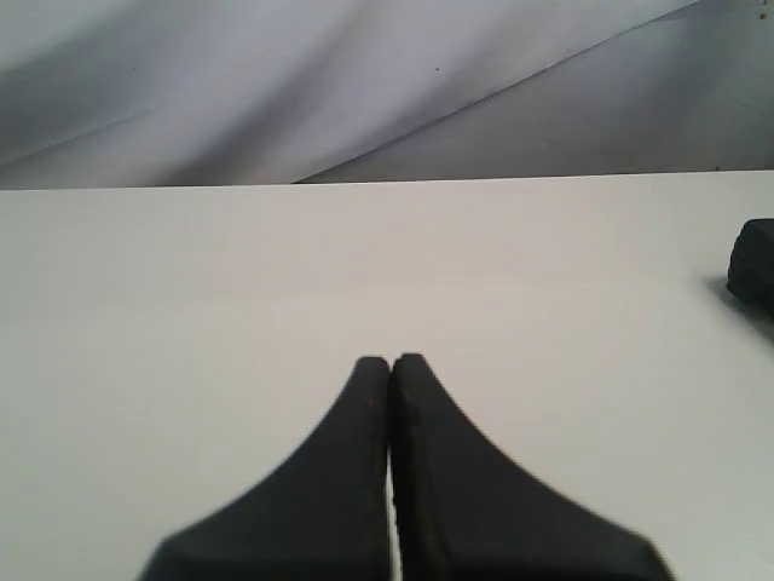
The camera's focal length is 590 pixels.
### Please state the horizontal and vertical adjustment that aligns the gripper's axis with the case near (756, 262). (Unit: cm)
27.3 to the right / 8.3 down

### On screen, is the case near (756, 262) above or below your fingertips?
above

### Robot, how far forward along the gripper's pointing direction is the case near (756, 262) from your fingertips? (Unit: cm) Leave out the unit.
31.6

